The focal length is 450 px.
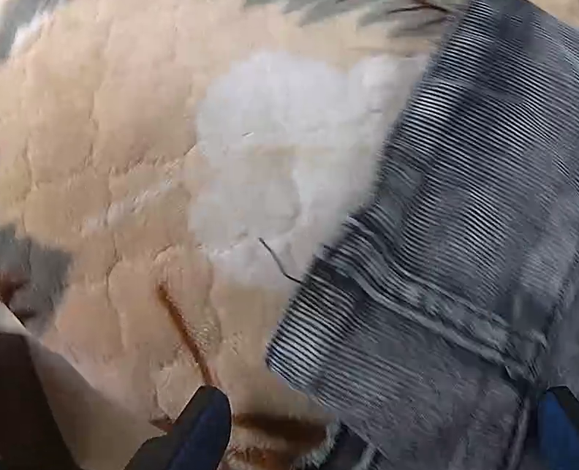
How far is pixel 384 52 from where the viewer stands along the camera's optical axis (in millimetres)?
153

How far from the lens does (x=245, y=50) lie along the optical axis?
14.7 centimetres

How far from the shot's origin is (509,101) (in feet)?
0.376

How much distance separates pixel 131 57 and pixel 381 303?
11.8 centimetres

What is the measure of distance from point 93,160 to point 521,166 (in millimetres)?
129

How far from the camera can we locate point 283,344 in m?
0.101

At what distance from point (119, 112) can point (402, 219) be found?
9.6cm

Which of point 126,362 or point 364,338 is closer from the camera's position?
point 364,338

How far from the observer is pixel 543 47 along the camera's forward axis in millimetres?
114

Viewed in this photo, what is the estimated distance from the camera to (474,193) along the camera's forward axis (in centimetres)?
11.2

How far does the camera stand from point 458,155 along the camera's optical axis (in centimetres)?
11.5

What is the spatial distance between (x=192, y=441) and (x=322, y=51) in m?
0.129

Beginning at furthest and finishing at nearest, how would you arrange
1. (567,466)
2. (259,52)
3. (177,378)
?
1. (259,52)
2. (177,378)
3. (567,466)

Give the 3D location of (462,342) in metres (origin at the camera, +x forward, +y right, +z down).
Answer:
(0.098, 0.040, 0.025)

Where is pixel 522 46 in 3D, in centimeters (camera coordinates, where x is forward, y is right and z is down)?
(11.5, 6.8, -6.0)

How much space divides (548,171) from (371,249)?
0.187 ft

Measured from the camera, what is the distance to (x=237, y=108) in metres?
0.140

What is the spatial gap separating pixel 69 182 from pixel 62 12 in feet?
0.247

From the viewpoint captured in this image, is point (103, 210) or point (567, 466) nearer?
point (567, 466)

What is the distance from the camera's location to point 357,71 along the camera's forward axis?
148 mm

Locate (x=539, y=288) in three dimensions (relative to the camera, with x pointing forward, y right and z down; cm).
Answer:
(10.3, 6.5, 1.3)

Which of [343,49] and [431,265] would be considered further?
[343,49]

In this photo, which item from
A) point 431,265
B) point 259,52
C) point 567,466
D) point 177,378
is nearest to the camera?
point 567,466
